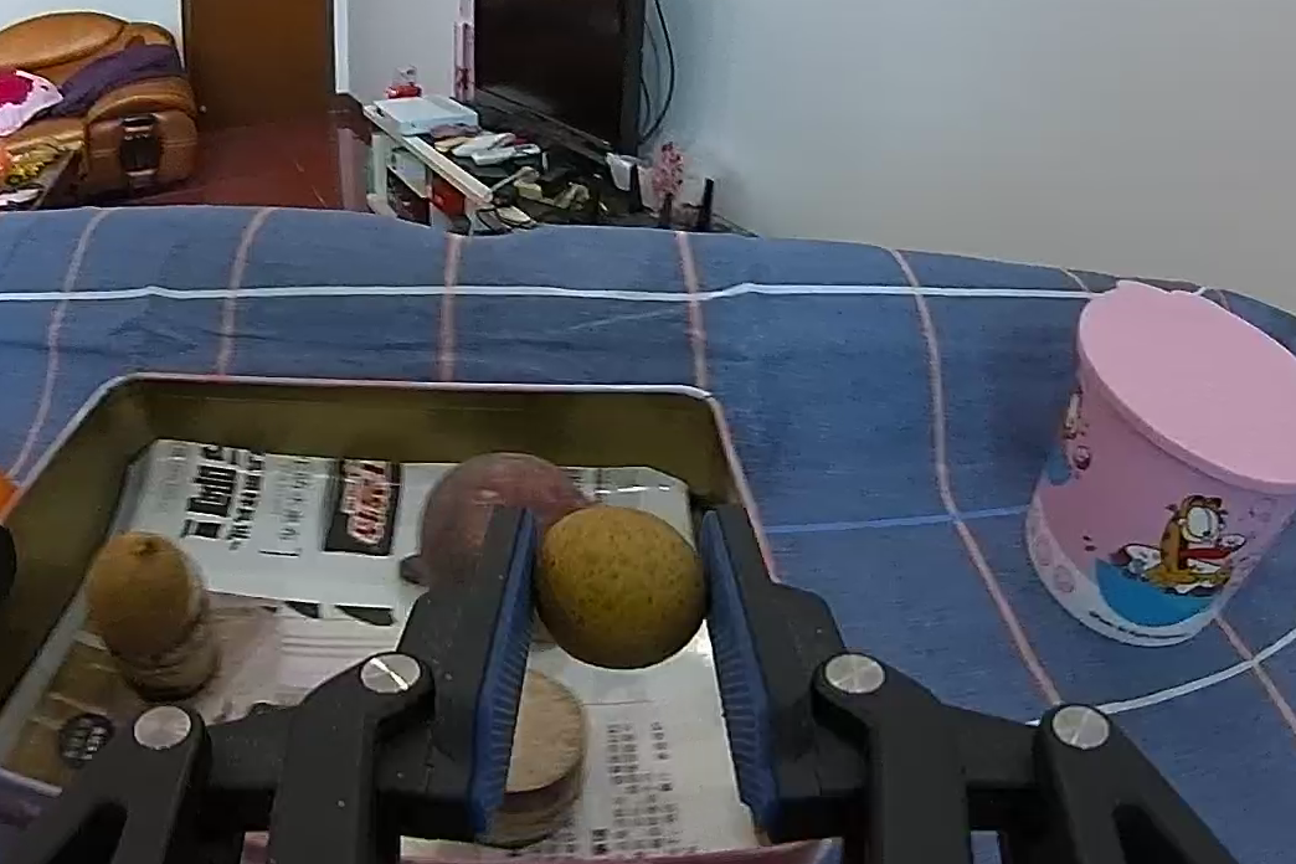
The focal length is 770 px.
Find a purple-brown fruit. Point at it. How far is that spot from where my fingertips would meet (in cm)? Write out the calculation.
Where the fingertips would meet: at (618, 541), depth ≈ 12.9 cm
Purple-brown fruit: at (495, 481), depth ≈ 18.6 cm
Ahead = object depth − fingertip depth = 18.6 − 12.9 = 5.7 cm
Right of the fingertips ≈ -3.0 cm
Down from the fingertips ≈ 0.1 cm
Distance = √(ahead² + right² + down²) = √(5.7² + (-3.0)² + 0.1²) = 6.4 cm
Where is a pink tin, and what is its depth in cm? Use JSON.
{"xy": [1199, 436], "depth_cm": 15.8}
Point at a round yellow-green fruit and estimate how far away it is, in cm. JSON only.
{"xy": [620, 592], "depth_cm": 10.5}
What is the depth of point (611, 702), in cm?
17.9
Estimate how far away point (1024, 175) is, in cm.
92.8
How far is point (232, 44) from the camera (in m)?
3.60
